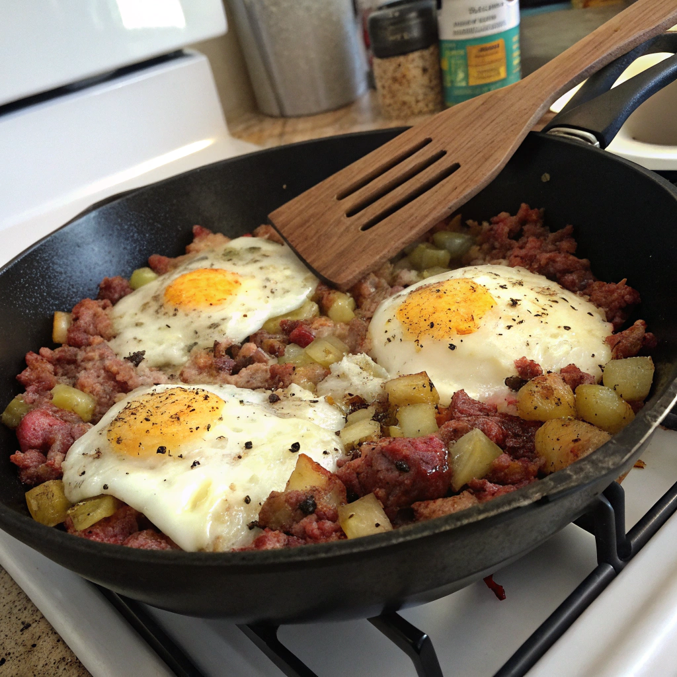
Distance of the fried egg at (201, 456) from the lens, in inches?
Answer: 13.0 in.
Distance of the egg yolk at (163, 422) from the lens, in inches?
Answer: 13.3 in.
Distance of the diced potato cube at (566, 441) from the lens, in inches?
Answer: 12.1 in.
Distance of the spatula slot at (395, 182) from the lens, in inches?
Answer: 16.7 in.
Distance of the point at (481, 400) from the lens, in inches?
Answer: 14.0 in.
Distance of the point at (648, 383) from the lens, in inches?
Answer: 13.1 in.
